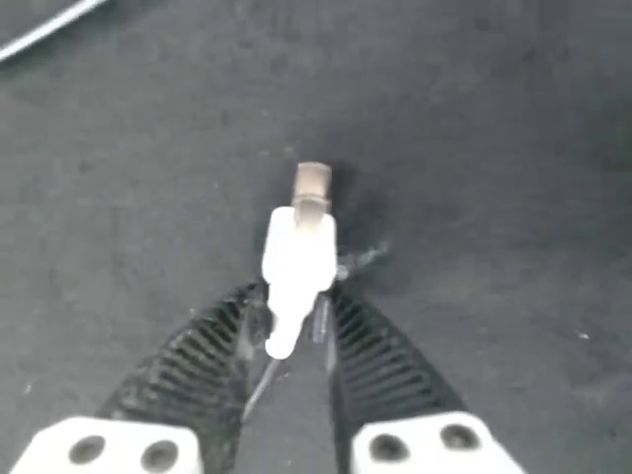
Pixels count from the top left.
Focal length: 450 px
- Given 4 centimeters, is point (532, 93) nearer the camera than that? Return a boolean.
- False
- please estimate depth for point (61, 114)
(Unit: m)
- 0.099 meters
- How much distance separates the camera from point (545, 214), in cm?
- 10.6 centimeters
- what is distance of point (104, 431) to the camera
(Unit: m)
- 0.073 meters
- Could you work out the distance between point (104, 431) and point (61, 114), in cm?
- 6.7 centimeters
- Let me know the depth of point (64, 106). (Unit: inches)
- 3.8 inches
